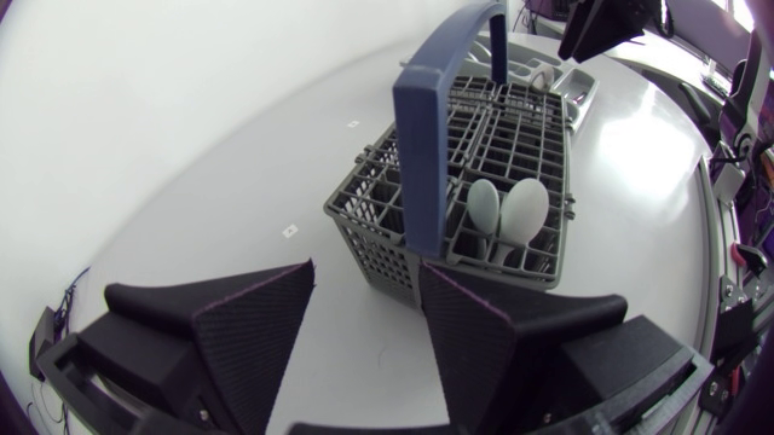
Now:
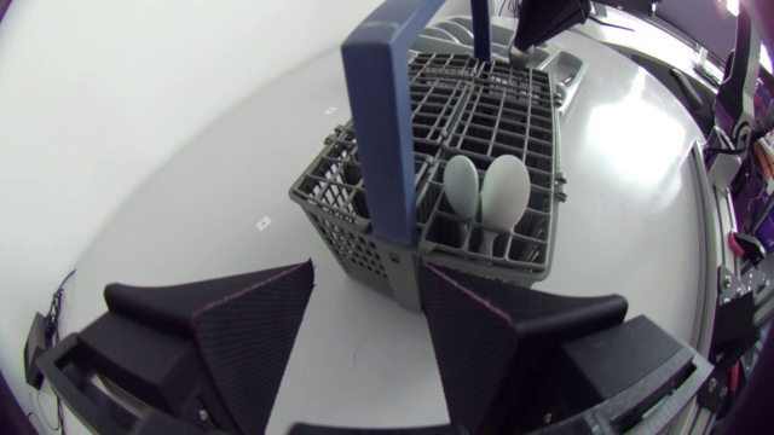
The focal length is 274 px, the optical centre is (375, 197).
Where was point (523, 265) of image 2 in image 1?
[536, 275]
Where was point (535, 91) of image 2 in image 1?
[548, 114]
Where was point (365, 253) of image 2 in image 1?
[392, 264]
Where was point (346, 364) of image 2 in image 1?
[366, 366]
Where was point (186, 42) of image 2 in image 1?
[210, 51]
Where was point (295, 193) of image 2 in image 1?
[329, 208]
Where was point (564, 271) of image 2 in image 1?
[573, 280]
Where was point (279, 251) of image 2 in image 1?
[303, 258]
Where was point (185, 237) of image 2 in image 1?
[207, 241]
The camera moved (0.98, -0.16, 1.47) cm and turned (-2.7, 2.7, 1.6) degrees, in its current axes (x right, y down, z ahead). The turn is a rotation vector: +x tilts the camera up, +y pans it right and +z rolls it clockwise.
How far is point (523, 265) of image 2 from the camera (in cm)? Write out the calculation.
In image 1: (536, 275)
Lens distortion: too large to triangulate
Estimated depth ~ 9.8 cm
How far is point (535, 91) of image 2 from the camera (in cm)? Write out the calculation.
In image 1: (548, 114)
Lens distortion: too large to triangulate
Estimated depth ~ 17.3 cm
